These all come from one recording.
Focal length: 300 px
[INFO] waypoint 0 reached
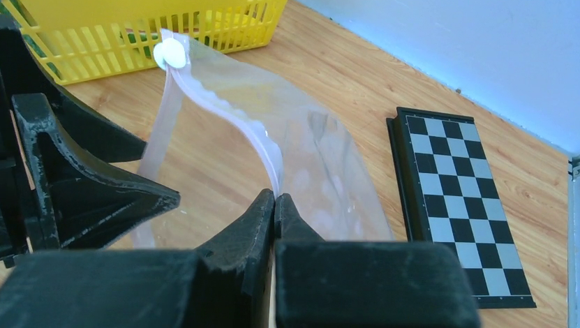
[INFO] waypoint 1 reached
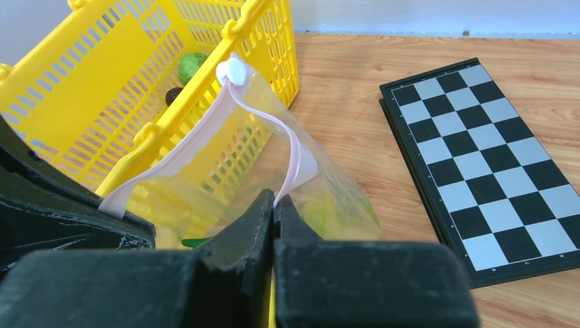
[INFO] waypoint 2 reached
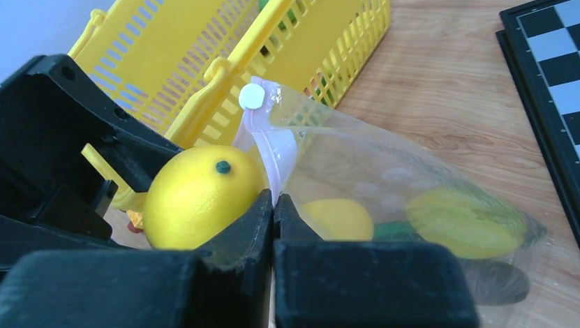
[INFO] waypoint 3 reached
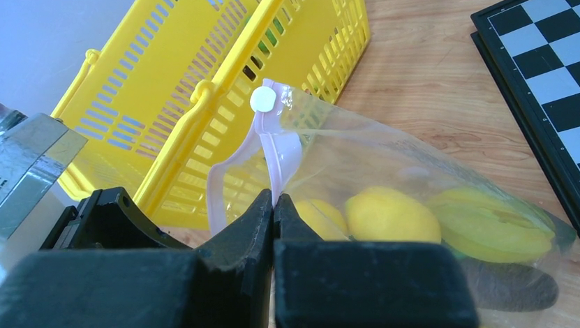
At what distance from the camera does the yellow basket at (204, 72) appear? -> 22.8 inches
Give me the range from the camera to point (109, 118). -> 19.2 inches
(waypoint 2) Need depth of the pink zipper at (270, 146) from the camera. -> 6.1 inches
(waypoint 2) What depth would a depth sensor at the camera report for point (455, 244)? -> 11.6 inches
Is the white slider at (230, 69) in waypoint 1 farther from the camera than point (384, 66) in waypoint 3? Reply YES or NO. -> NO
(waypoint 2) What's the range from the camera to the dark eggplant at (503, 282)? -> 12.2 inches
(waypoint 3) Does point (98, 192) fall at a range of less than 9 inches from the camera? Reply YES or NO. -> YES
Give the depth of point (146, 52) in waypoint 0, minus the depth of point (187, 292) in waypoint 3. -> 15.7 inches
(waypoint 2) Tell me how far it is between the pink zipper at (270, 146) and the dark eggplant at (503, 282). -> 12.1 inches
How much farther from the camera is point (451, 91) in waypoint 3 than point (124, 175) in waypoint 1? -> 5.8 inches
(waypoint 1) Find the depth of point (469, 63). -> 18.6 inches
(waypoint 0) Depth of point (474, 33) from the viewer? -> 21.7 inches
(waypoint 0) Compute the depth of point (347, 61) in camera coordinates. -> 23.3 inches
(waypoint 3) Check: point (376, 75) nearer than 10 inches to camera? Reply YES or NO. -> NO
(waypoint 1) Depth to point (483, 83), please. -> 17.7 inches
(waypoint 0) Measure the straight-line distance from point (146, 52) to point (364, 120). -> 14.6 inches
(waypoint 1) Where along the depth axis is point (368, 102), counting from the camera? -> 20.8 inches
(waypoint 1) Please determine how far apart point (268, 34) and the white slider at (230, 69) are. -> 10.3 inches
